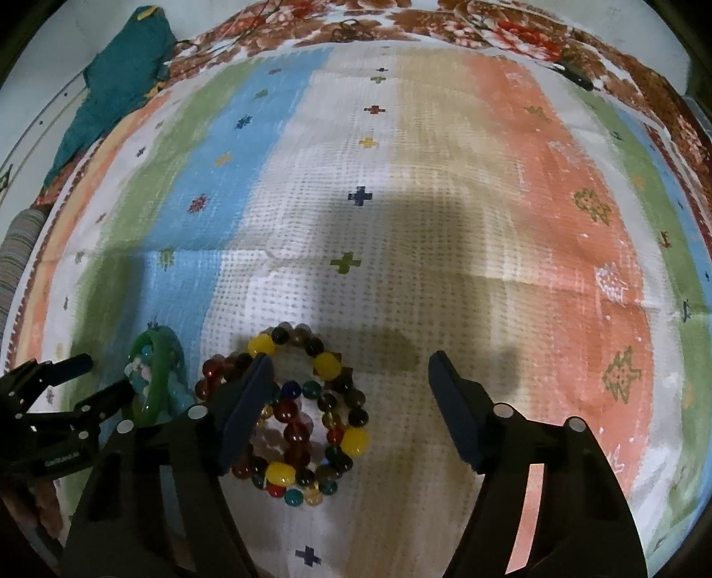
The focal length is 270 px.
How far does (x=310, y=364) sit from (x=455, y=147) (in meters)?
0.187

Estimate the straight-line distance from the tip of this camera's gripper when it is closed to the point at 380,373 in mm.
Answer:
12

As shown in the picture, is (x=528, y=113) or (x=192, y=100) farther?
(x=192, y=100)

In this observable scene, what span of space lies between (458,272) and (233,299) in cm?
13.1

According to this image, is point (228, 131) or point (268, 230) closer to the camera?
point (268, 230)

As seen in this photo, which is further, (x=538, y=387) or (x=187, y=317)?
(x=187, y=317)

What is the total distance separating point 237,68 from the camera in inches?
12.56

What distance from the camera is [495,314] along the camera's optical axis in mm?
133

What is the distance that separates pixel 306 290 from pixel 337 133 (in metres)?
0.143

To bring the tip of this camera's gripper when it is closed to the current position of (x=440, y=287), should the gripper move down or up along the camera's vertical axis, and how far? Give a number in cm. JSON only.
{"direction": "up", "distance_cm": 3.8}

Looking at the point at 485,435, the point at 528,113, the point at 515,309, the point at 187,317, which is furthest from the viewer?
the point at 528,113

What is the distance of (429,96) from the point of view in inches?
8.56

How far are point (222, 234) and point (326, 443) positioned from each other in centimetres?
15.2

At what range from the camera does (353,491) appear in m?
0.109

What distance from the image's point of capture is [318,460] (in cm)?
11.7

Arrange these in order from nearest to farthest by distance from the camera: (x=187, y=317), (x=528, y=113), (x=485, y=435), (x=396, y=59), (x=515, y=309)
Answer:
1. (x=485, y=435)
2. (x=515, y=309)
3. (x=187, y=317)
4. (x=528, y=113)
5. (x=396, y=59)

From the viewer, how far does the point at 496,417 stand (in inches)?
2.72

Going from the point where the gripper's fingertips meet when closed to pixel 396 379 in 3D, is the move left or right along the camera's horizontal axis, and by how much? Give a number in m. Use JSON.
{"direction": "right", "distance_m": 0.019}

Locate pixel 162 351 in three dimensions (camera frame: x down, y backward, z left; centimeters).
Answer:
(3.7, -13.5, 11.8)

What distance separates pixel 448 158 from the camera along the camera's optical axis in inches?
7.04

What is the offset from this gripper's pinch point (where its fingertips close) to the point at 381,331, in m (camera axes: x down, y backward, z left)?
(-0.016, -0.007, -0.012)

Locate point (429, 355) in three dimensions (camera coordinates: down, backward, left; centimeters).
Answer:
(3.2, -12.9, -3.7)

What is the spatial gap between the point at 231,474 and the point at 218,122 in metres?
0.340

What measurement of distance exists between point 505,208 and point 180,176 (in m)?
0.289

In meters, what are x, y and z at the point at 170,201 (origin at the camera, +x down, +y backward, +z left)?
(-0.084, -0.206, 0.175)

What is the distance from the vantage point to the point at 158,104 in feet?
1.093

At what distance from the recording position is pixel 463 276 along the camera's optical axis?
14.2 cm
